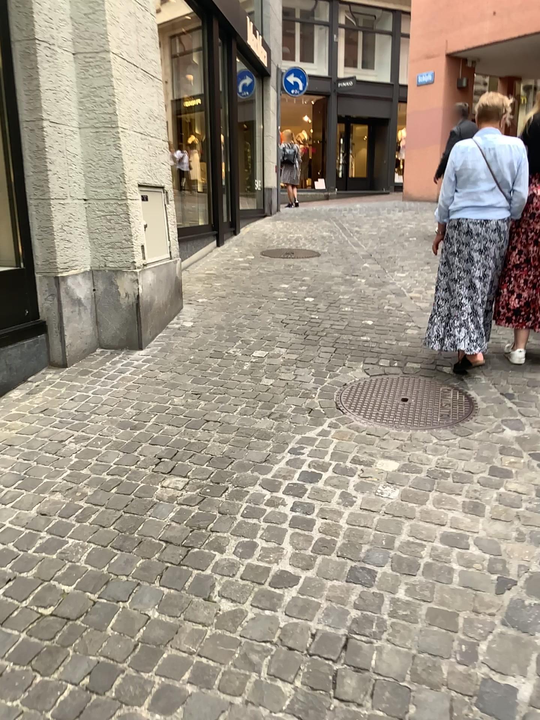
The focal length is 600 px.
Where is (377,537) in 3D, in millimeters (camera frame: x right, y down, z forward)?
(380, 651, 2109)

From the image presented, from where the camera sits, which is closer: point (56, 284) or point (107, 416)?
point (107, 416)

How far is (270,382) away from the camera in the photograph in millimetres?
3455

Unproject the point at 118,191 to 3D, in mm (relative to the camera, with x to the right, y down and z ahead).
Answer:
(-993, -1060, 3949)

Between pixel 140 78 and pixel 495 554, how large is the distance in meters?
3.67

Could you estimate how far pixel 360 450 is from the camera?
269cm

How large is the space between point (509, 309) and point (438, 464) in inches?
58.6

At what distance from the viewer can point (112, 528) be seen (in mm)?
2217

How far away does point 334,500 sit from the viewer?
233 cm

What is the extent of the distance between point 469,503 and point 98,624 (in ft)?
4.53

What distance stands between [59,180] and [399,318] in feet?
8.56

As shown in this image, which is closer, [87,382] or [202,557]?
[202,557]

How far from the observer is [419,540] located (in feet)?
6.85

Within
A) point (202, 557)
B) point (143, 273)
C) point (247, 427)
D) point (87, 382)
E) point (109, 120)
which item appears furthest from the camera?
point (143, 273)

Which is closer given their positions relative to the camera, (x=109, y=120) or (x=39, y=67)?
(x=39, y=67)

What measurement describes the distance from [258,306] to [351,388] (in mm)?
1739

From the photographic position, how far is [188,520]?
2.25m

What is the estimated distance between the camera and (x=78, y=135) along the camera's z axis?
365 cm

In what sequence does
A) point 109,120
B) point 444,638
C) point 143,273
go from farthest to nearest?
point 143,273 → point 109,120 → point 444,638

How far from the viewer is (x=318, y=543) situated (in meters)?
2.10

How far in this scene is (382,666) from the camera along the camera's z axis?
1609mm

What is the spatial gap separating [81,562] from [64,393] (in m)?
1.52

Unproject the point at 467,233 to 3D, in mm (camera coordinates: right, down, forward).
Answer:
(1114, -668, 3373)
